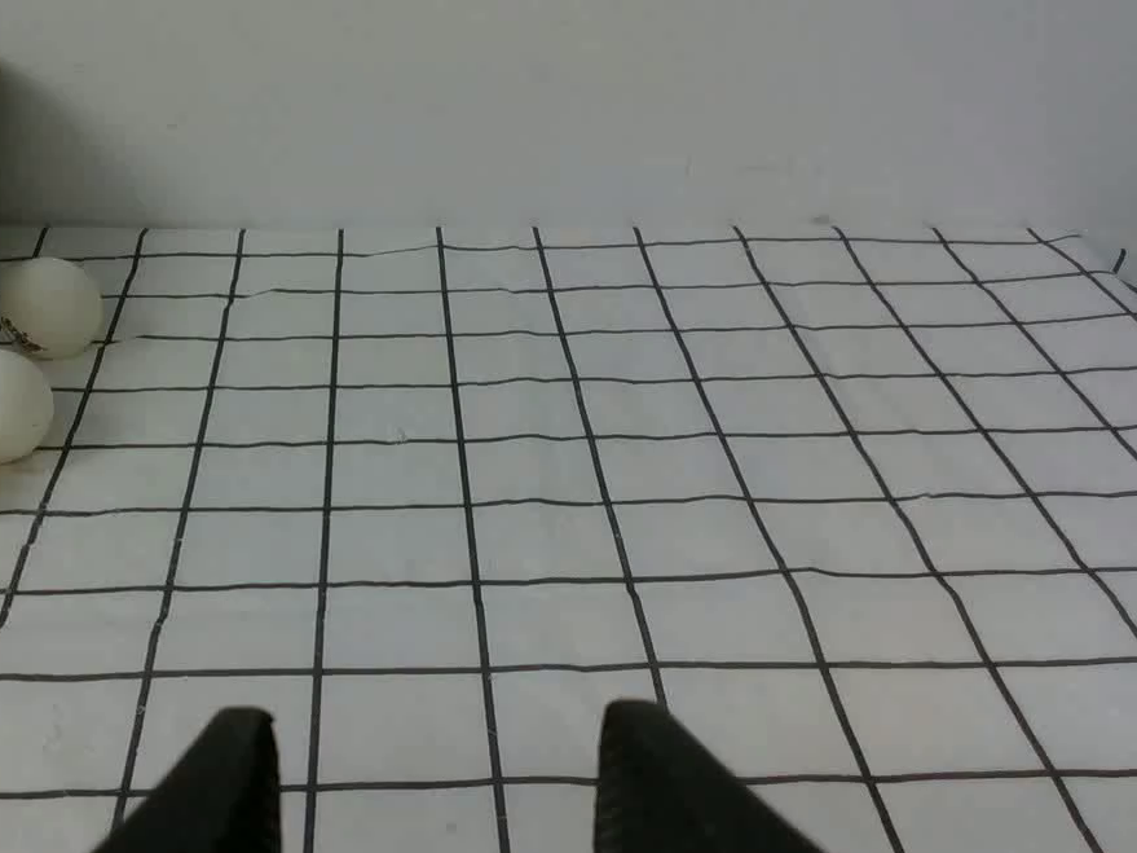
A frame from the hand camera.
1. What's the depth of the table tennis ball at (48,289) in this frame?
472 mm, roughly.
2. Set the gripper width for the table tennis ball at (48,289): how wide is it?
I'd put it at 39 mm.
